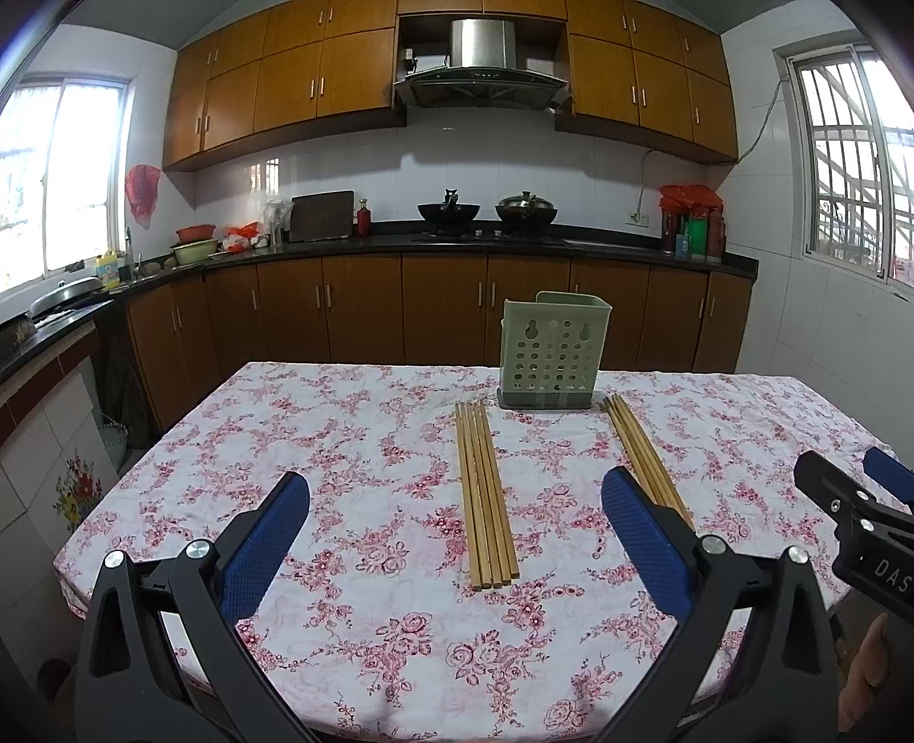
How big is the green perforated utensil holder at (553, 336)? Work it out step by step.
Actual span: about 15.4 cm
Edge pixels: (550, 409), (558, 292)
Span in pixels = sqrt((558 - 550)^2 + (409 - 292)^2) = 117 px
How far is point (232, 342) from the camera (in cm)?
163.7
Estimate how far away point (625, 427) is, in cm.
40.0
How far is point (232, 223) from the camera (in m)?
1.907
